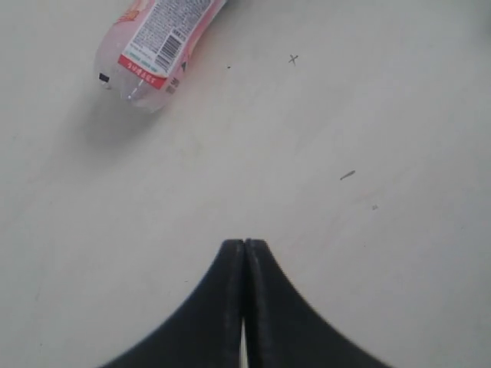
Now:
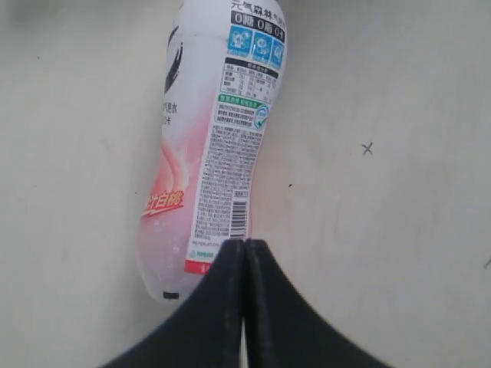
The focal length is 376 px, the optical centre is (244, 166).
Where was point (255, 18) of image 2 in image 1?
out of view
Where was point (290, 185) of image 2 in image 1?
[228, 67]
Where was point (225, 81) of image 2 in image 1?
out of view
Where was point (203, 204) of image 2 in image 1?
[148, 24]
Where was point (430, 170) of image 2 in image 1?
[330, 91]
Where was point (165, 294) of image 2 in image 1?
[100, 75]
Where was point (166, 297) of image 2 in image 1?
[101, 78]
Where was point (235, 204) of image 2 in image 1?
[170, 37]
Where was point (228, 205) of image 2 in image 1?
[165, 34]
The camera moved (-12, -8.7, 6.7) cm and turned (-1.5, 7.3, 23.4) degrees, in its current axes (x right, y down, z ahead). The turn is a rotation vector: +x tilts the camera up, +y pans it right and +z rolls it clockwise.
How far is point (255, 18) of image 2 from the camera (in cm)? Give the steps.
In image 1: out of view, so can't triangulate
Estimated depth ~ 18.9 cm
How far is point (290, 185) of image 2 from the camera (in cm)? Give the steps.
In image 1: (228, 67)
Lens distortion: small
Corrected for the turn = (228, 67) rotated by (1.5, -7.3, -23.4) degrees = (139, 79)
Parallax in x = 139 - 290 = -151 px
Pixels from centre = 139 - 244 = -105 px
Depth = (focal length * move right - pixels from centre * move ahead) / parallax = (376 * (-12) - (-105) * 6.7) / (-151) = (-4512 - (-703.5)) / (-151) = -3808.5 / (-151) = 25.2 cm
